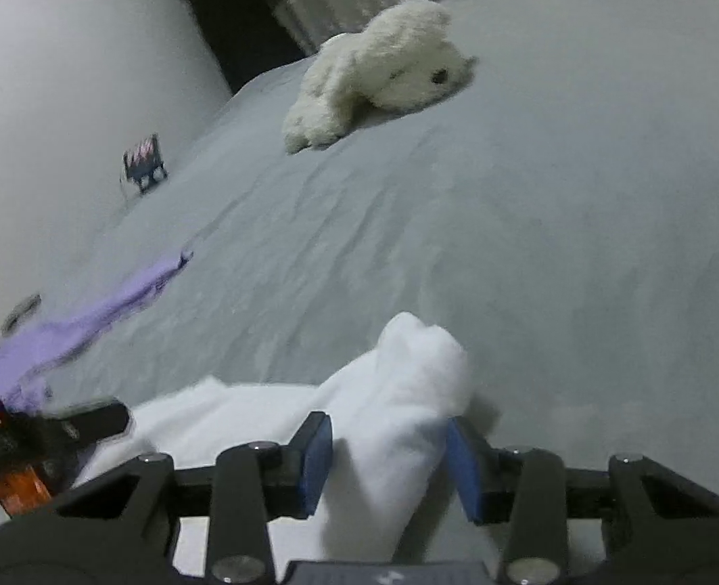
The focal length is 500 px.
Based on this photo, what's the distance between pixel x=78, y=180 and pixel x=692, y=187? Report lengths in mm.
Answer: About 1985 millimetres, straight-line.
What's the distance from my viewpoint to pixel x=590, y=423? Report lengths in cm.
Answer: Estimated at 15.8 centimetres.
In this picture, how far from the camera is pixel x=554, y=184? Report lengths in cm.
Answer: It's 28.4 centimetres away.
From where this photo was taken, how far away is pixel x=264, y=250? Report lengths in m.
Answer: About 0.434 metres.
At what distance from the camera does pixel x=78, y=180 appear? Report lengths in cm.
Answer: Roughly 169.9 centimetres from the viewpoint.
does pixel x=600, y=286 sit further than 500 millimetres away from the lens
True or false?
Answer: false
